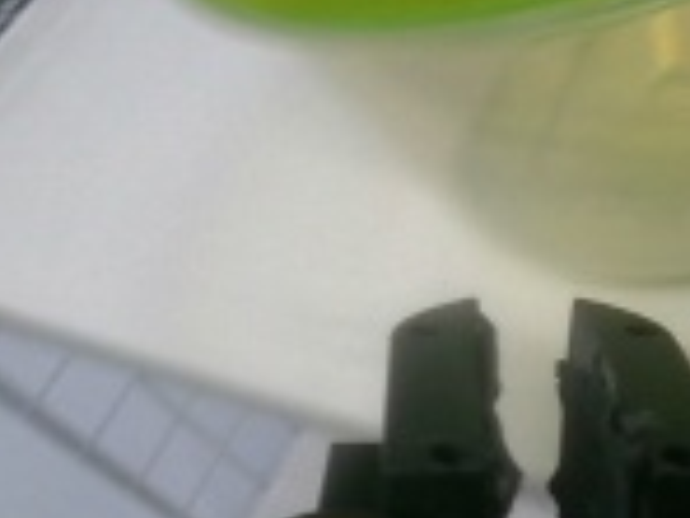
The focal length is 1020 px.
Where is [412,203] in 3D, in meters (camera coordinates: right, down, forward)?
(0.012, -0.010, 0.181)

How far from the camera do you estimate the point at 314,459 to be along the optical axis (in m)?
0.380

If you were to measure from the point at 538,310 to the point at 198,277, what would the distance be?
0.217ft

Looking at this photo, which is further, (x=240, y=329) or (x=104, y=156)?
(x=104, y=156)

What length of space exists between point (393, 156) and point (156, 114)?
0.067 m

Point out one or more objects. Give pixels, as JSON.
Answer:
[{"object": "green-lidded container", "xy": [650, 16]}]

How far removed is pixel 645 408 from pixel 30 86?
0.214m

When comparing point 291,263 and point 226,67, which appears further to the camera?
point 226,67

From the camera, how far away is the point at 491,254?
168 mm

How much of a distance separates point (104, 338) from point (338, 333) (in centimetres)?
4.9

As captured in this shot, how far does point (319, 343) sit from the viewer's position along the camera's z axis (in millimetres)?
167

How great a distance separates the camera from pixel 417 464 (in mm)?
78

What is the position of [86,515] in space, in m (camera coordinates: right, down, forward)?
(-0.109, 0.109, 0.432)

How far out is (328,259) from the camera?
0.179 meters

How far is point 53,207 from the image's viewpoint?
0.225 meters

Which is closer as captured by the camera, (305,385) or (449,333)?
(449,333)

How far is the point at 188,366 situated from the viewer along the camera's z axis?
6.91 inches

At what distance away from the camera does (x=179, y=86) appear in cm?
23.5
